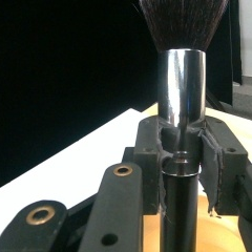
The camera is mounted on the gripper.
- Quick one: depth of the makeup brush at pixel (181, 84)?
A: 1.1 cm
B: 2.2 cm
C: 4.4 cm
D: 8.8 cm
- D: 8.8 cm
- 40 cm — is the spot at pixel (118, 47) closer than that to the camera?
A: No
B: Yes
- A: No
- I need to know: is the spot at pixel (214, 61) nearer the camera than the spot at pixel (235, 152) is?
A: Yes
B: No
- B: No
- I'd like the distance from the camera to the spot at pixel (13, 105).
A: 75.5 cm
B: 49.4 cm
- A: 75.5 cm
- Which is closer: the spot at pixel (135, 118), the spot at pixel (245, 137)?
A: the spot at pixel (245, 137)
B: the spot at pixel (135, 118)
- A: the spot at pixel (245, 137)
